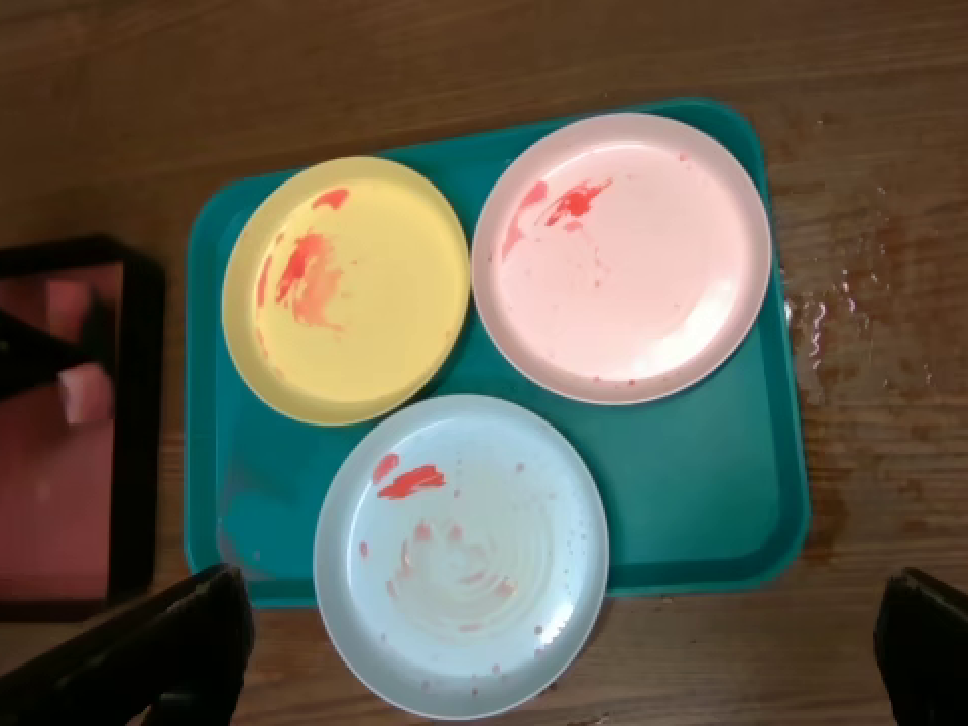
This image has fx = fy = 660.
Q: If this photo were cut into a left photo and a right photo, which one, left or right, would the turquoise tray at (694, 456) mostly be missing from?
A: Left.
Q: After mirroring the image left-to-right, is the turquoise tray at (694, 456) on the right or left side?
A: Left.
